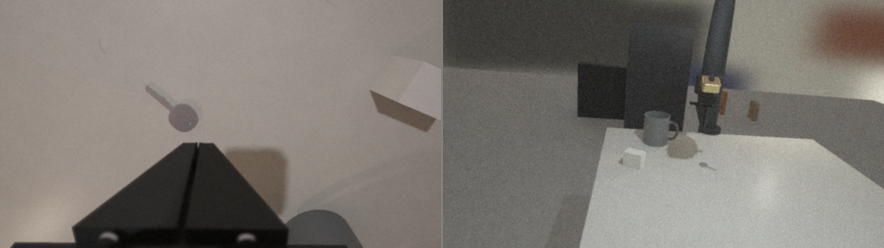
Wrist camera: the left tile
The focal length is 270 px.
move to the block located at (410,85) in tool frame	right: 15.8 centimetres; up: 1.2 centimetres; forward: 8.8 centimetres
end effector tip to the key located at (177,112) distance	13.1 centimetres
